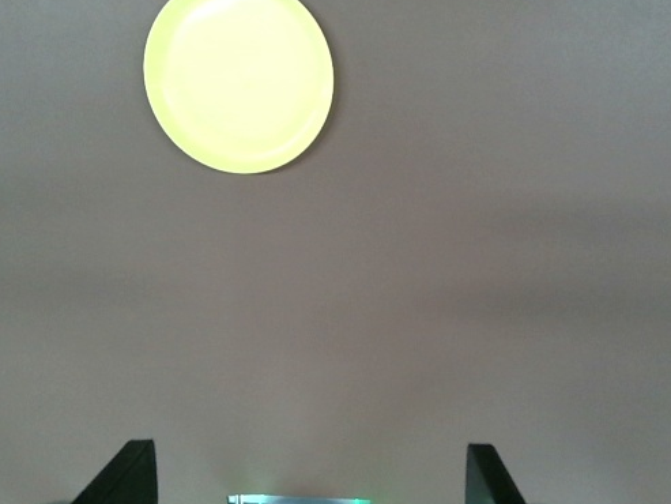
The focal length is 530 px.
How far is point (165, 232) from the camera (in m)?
0.587
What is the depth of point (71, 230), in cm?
58.5
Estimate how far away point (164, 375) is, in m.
0.649
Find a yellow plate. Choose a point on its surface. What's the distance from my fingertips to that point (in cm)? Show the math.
Where the fingertips would meet: pixel (317, 457), depth ≈ 16.4 cm
Yellow plate: pixel (237, 64), depth ≈ 52.3 cm
Ahead = object depth - fingertip depth = 52.3 - 16.4 = 35.9 cm
Right of the fingertips ≈ -10.3 cm
Down from the fingertips ≈ -25.9 cm
Total distance = sqrt(ahead^2 + right^2 + down^2) = sqrt(35.9^2 + (-10.3)^2 + (-25.9)^2) = 45.5 cm
